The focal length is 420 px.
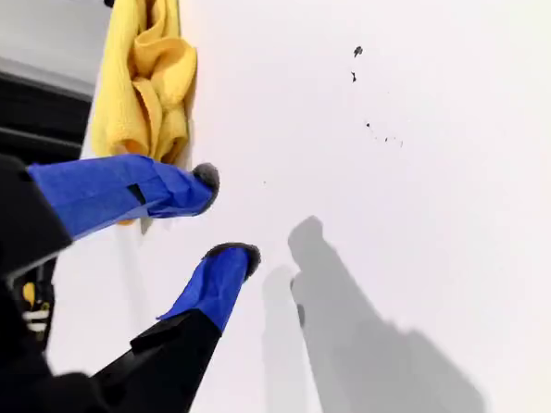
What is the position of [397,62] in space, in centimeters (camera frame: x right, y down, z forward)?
(3.9, -4.6, 13.4)

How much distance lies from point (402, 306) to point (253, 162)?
0.346ft

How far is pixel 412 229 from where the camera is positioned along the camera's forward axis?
12.1 centimetres

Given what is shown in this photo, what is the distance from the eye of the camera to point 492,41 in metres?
0.110

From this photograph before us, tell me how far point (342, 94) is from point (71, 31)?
4.865 feet

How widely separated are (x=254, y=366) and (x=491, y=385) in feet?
0.337

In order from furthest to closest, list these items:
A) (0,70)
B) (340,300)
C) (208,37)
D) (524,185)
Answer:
(0,70) → (208,37) → (340,300) → (524,185)

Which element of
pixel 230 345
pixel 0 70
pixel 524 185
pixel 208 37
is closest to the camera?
pixel 524 185

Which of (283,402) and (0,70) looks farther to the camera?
(0,70)

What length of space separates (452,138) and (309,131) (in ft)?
0.205

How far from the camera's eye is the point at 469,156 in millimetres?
110

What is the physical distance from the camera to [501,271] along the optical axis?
10.0cm

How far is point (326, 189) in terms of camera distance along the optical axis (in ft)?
0.501

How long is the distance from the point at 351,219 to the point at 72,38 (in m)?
1.515

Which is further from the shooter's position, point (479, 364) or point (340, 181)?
point (340, 181)

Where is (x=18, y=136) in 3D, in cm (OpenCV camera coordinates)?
(-84.1, -22.8, 137.6)

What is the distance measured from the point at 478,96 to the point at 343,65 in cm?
5.7

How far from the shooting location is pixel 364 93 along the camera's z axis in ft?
0.472

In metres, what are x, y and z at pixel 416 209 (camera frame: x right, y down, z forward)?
(0.040, 0.001, 0.120)

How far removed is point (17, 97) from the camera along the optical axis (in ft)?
4.554

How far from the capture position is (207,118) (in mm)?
256

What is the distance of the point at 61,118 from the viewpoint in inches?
58.80
